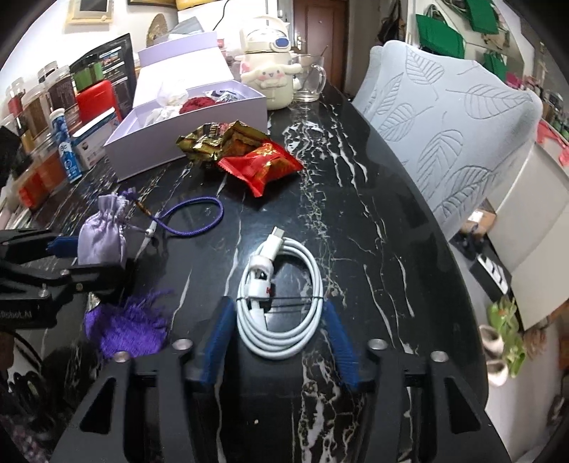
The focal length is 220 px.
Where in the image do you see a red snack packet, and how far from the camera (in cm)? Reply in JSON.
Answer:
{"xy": [262, 163], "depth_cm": 18.0}

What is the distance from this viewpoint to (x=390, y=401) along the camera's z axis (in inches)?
1.75

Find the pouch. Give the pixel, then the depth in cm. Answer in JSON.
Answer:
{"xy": [102, 228], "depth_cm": 11.6}

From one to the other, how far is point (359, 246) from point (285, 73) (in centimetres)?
31.1

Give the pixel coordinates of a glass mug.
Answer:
[313, 78]

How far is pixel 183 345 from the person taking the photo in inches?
2.79

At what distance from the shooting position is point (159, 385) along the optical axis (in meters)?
0.050

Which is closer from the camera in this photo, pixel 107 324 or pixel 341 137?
pixel 107 324

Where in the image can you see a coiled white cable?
(281, 303)

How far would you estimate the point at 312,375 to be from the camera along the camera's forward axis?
10.2 centimetres

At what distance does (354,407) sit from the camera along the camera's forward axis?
3.48 inches

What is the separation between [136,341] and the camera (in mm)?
107

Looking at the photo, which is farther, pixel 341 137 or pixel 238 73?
pixel 238 73

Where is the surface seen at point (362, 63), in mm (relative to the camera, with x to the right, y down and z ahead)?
(1220, -2642, 2253)

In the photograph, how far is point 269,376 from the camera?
0.103 m

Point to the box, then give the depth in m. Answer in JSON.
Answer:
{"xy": [154, 142], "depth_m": 0.220}

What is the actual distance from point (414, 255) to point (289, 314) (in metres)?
0.108

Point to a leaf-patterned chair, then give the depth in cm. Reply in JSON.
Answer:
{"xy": [444, 124], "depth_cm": 25.1}

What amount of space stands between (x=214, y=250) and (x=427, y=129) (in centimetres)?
39.8

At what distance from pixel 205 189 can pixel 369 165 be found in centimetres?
18.5

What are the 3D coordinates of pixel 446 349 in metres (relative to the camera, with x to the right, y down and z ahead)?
(0.111, 0.071, 0.102)

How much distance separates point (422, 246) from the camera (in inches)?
6.13

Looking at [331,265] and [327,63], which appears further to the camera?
[327,63]
